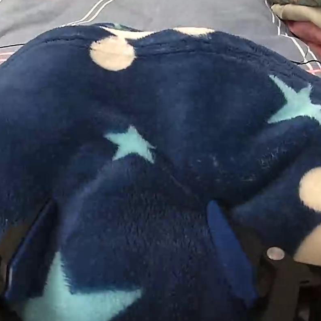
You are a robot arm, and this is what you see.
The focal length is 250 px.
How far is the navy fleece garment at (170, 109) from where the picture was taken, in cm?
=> 13.2 cm from the camera.
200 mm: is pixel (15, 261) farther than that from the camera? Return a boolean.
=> False
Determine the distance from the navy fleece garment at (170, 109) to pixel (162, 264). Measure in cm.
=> It's about 7.9 cm.
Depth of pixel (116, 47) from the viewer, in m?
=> It's roughly 0.151 m from the lens.
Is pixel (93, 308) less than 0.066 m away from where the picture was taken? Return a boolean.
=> False
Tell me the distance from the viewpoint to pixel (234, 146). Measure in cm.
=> 12.3 cm, roughly.
